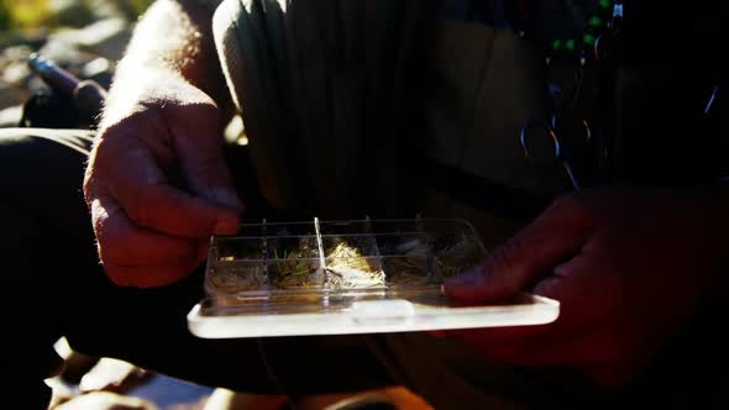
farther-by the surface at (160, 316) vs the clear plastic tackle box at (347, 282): 13 centimetres
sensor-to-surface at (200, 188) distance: 53 centimetres
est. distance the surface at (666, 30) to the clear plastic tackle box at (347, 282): 22 centimetres
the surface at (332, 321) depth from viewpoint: 45 centimetres
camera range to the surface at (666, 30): 56 centimetres
